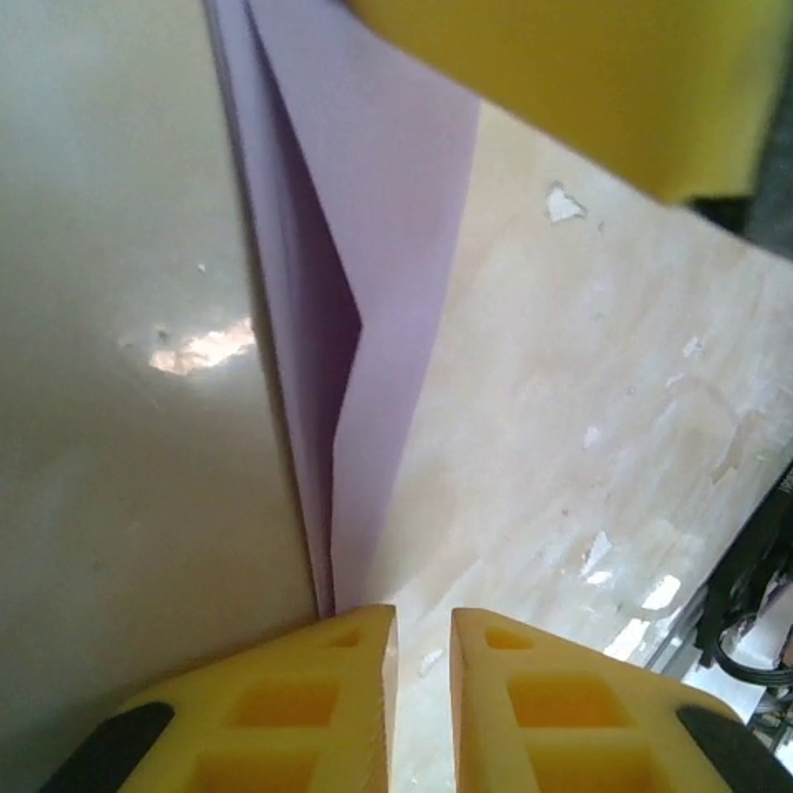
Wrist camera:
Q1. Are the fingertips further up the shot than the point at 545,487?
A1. no

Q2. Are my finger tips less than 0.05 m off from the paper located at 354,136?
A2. no

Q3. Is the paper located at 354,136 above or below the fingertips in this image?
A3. above

